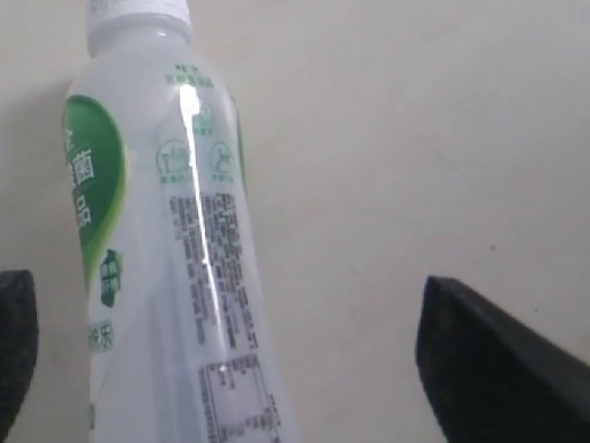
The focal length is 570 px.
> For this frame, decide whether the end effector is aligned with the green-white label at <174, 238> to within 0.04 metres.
yep
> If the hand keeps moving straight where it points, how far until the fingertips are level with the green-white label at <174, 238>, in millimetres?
49 millimetres
